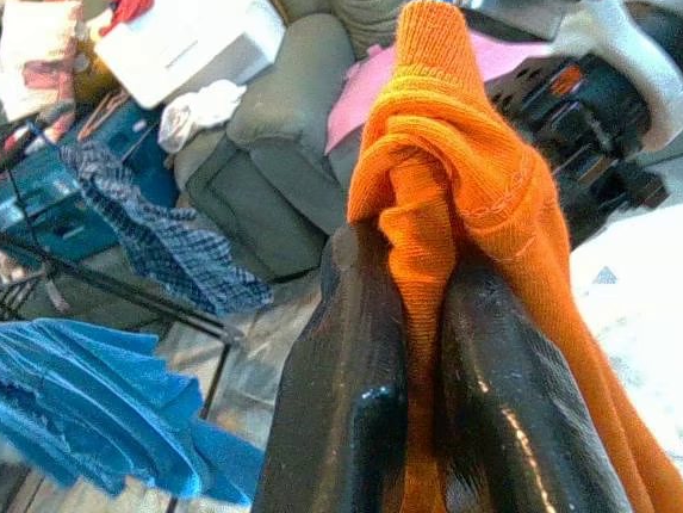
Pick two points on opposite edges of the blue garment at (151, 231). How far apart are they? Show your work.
Real size ≈ 39.4 cm
Endpoints: (79, 181), (259, 307)
Size in pixels = √((259 − 79)² + (307 − 181)²) = 220 px
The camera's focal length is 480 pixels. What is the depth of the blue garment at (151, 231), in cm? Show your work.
Distance from the camera = focal length × real size ÷ size in pixels = 480 × 39.4 ÷ 220 = 86.0 cm
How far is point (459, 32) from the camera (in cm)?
7.7
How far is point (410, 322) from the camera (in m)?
0.07
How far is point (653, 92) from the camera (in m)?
0.16
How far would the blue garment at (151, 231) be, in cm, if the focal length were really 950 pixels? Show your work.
Distance from the camera = focal length × real size ÷ size in pixels = 950 × 39.4 ÷ 220 = 170.1 cm
